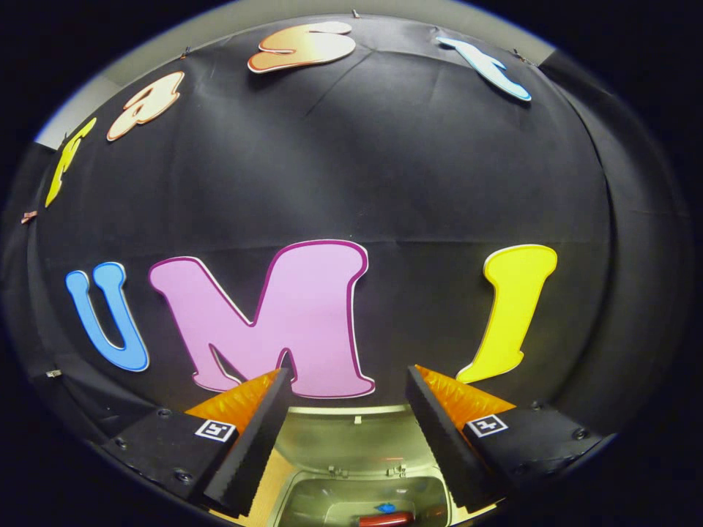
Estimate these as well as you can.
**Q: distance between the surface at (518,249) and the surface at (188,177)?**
49.3 centimeters.

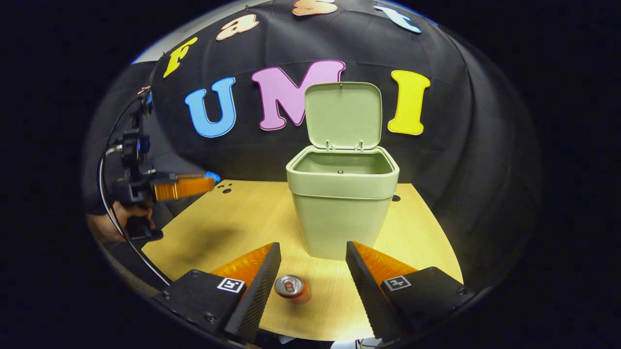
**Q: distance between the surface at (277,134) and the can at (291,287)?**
57.6 centimeters.

